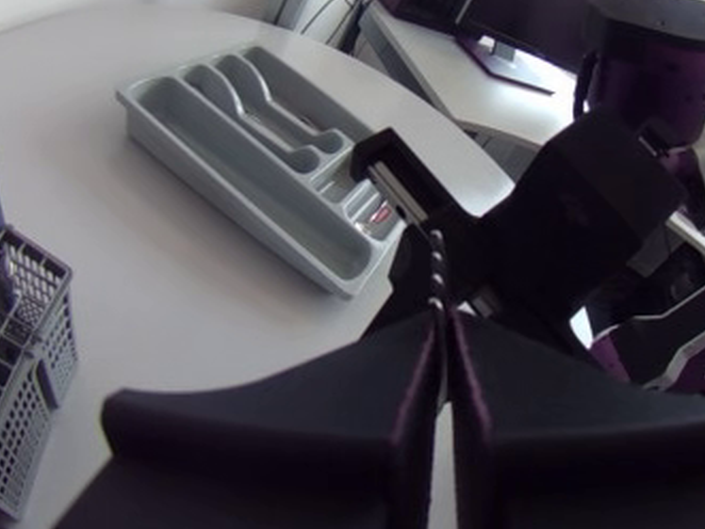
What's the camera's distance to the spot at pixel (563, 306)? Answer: 15.7cm
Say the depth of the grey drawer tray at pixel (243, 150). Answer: 54.6cm
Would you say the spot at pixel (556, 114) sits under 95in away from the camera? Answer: yes
